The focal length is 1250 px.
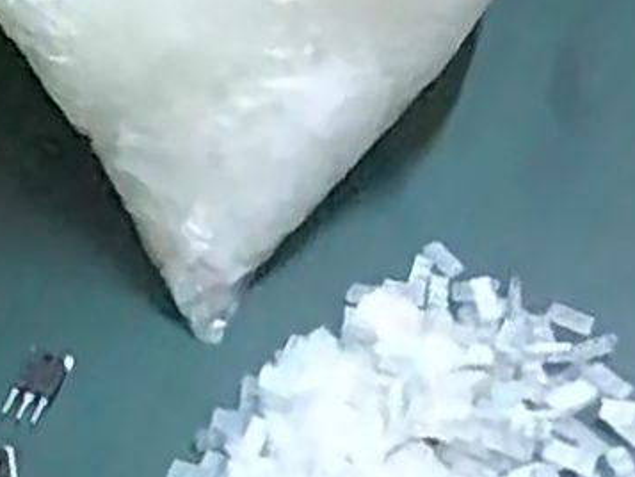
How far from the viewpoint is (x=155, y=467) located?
0.413 metres

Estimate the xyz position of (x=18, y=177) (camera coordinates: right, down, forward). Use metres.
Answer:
(-0.115, -0.024, 0.474)

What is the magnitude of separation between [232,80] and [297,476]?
0.460 feet

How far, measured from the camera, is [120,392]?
0.433 meters

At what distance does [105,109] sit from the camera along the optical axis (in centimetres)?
44.9

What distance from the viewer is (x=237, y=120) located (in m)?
0.439

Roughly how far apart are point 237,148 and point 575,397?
143 millimetres

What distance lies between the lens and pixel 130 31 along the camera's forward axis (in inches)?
17.45

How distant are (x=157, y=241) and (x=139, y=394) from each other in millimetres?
56

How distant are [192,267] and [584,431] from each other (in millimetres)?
143

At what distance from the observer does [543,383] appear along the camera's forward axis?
1.442 ft

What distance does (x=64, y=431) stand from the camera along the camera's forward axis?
0.415 m

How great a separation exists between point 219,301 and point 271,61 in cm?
8.8

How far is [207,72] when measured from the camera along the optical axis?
0.444 metres

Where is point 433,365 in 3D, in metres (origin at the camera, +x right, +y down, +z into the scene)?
(0.039, 0.043, 0.434)

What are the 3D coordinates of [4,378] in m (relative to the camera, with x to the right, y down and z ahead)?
(-0.108, 0.048, 0.422)

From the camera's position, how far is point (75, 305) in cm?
44.1

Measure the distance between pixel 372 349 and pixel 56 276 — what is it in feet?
0.382
